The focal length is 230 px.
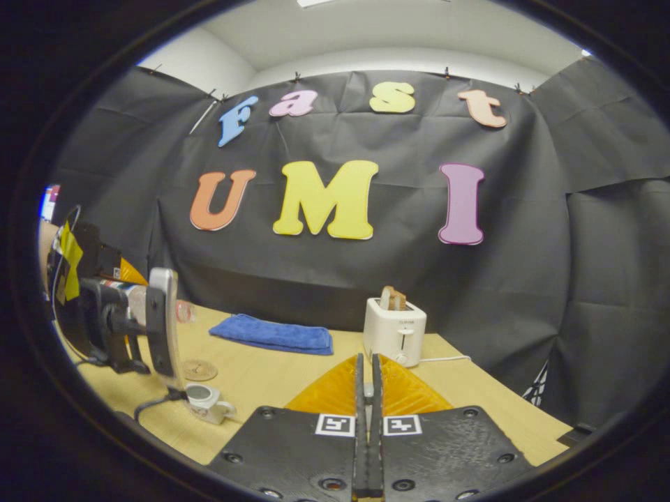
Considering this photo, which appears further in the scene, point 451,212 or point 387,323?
point 451,212

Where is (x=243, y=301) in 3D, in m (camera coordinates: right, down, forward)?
(-0.348, 0.208, 0.771)

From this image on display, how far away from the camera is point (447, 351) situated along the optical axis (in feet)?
1.708

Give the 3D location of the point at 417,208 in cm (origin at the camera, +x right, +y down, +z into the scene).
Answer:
(25.3, -15.1, 65.2)

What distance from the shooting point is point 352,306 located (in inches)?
27.45

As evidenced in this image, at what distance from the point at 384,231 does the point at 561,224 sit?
0.615 m

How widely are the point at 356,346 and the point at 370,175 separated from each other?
2.036 feet

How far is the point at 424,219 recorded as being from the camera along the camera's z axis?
2.098ft

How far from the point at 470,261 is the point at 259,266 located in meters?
0.699

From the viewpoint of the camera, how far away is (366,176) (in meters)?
0.718

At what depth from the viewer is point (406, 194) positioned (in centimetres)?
67.3

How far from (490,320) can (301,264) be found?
65.0 cm

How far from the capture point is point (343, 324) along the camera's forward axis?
0.709 m

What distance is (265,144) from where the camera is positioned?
2.817 feet

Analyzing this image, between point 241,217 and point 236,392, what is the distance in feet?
2.256

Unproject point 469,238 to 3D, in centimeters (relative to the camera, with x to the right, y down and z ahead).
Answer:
(39.9, -4.6, 58.4)

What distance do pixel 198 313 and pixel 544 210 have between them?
4.285 ft

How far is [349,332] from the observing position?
0.711 metres

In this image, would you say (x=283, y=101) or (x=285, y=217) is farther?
(x=283, y=101)

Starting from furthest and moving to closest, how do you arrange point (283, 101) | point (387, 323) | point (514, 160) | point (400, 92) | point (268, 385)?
point (283, 101) > point (400, 92) > point (514, 160) > point (387, 323) > point (268, 385)

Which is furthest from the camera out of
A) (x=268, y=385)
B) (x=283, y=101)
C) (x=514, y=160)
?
(x=283, y=101)

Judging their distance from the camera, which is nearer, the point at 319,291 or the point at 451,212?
the point at 451,212

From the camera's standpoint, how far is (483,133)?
587mm
